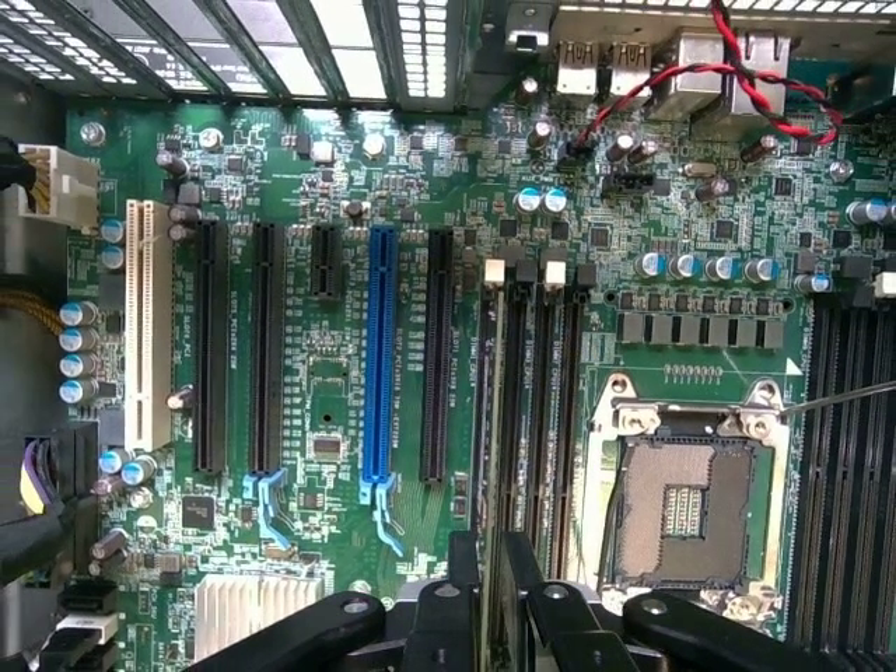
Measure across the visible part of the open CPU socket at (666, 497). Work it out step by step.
Physical size ≈ 8.0 cm
Edge pixels: (577, 492), (784, 504)
Size in pixels = sqrt((784 - 577)^2 + (504 - 492)^2) = 207 px
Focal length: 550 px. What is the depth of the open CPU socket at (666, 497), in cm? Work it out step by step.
Distance = focal length * physical size / size in pixels = 550 * 8.0 / 207 = 21.3 cm
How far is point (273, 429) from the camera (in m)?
0.20
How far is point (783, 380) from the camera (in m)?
0.21
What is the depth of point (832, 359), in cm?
20.3
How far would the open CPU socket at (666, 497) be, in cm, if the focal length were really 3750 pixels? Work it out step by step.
Distance = focal length * physical size / size in pixels = 3750 * 8.0 / 207 = 144.9 cm
